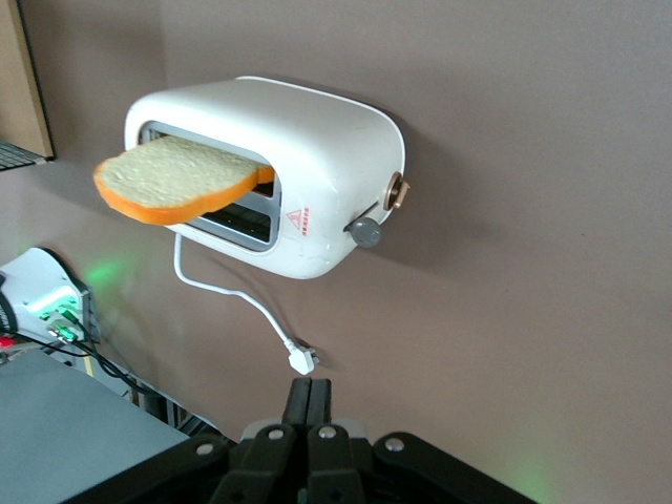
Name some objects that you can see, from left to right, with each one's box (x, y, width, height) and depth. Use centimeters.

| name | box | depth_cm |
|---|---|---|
| bread slice | [94, 136, 180, 90] | 30.2 |
| white toaster | [125, 77, 283, 202] | 30.0 |

